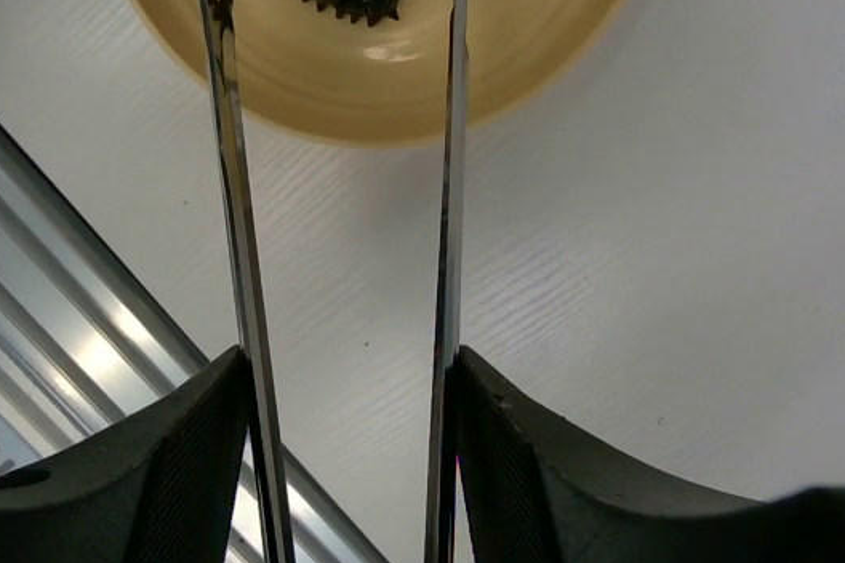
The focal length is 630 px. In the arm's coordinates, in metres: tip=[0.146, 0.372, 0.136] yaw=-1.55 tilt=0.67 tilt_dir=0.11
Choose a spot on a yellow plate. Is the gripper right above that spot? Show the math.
Yellow plate: at (336, 80)
Going straight down, the gripper lands at: (371, 256)
Gap right in the image ~ -0.014 m
Gap up in the image ~ 0.072 m
Image right, in the arm's axes = (cos(yaw), sin(yaw)) = (cos(-1.55), sin(-1.55)) = (0.021, -1.000)
Image up, in the arm's axes = (-sin(yaw), cos(yaw)) = (1.000, 0.021)
Move = gap right * image right + gap up * image up = -0.014 * (0.021, -1.000) + 0.072 * (1.000, 0.021) = (0.072, 0.016) m
Target = tip + move = (0.146, 0.372) + (0.072, 0.016) = (0.218, 0.388) m
Length of the move = sqrt(0.072**2 + 0.016**2) = 0.074 m
Lined up (within 0.02 m)? 0.074 >= 0.02, so no
